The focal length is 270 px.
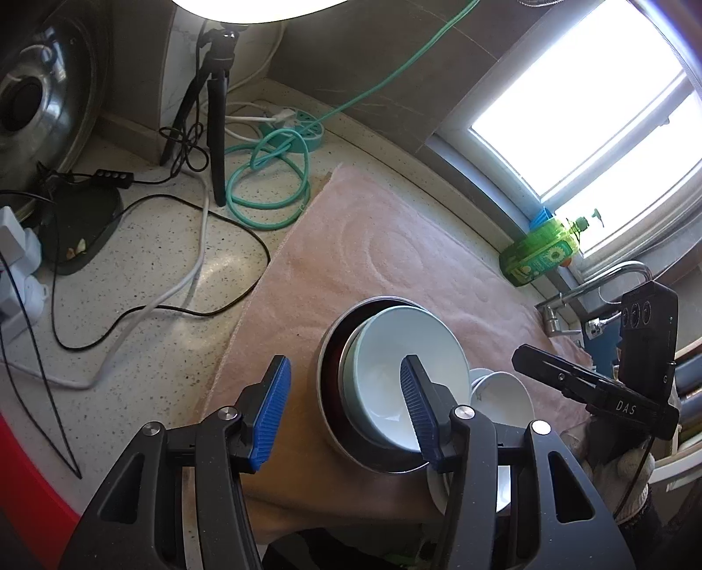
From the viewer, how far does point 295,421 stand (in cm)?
20.6

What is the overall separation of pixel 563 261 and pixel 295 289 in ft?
1.80

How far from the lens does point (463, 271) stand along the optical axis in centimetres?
40.1

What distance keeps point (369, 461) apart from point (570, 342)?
0.70 meters

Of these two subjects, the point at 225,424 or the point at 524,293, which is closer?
the point at 225,424

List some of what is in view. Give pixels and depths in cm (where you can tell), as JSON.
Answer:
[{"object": "pale blue bowl", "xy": [397, 350], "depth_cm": 19.0}, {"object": "pink towel", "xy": [373, 245], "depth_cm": 32.8}, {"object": "faucet", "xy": [583, 289]}]

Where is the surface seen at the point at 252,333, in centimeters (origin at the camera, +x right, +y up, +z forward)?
(-8.0, -3.6, 21.9)

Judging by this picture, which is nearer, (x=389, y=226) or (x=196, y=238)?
(x=196, y=238)

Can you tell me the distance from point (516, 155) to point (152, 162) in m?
0.75

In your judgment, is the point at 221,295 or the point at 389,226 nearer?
the point at 221,295

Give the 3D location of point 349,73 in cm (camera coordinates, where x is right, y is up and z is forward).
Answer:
(0.4, 39.7, 37.4)

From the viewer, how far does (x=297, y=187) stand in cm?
36.0

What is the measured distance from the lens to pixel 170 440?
0.06m

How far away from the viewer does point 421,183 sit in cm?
50.9

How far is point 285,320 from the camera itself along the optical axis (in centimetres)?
24.0

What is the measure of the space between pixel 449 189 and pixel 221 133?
0.44m

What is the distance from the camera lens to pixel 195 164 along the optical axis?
295 mm

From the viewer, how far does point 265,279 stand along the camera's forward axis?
24.1 cm
